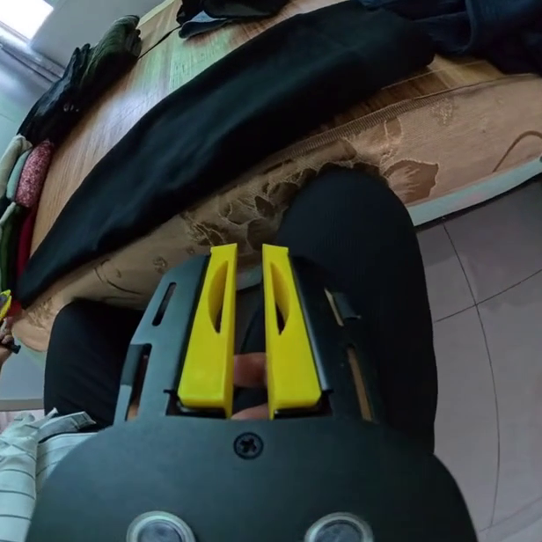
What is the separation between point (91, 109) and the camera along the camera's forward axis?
768 mm

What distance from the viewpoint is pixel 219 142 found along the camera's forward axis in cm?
29.0

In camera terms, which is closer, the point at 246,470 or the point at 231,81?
the point at 246,470

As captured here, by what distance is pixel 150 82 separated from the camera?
0.561 meters

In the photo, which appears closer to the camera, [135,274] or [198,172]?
[198,172]

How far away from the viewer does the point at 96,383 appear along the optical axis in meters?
0.385

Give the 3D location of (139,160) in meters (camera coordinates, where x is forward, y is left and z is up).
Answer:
(0.413, 0.261, 0.219)

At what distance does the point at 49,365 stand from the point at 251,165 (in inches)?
23.13

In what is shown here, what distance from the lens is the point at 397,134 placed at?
272mm

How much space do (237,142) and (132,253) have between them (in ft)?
0.957

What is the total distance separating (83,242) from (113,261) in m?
0.084

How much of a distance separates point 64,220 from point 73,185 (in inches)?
8.33

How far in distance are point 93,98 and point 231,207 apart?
1.065 meters

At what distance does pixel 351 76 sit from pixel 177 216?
331mm

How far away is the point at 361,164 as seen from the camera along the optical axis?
0.306m

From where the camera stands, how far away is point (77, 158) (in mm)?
669

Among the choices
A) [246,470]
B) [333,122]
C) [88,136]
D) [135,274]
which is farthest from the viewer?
[88,136]

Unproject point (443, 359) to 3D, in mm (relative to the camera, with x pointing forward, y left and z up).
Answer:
(715, -610, -315)

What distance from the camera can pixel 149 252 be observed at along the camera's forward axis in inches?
16.42

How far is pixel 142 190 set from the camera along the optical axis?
1.183ft

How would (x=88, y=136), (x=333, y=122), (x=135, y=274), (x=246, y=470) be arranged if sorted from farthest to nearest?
(x=88, y=136) → (x=135, y=274) → (x=333, y=122) → (x=246, y=470)

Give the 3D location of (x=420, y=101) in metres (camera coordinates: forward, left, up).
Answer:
(0.238, -0.199, 0.215)

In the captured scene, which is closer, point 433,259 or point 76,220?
point 76,220
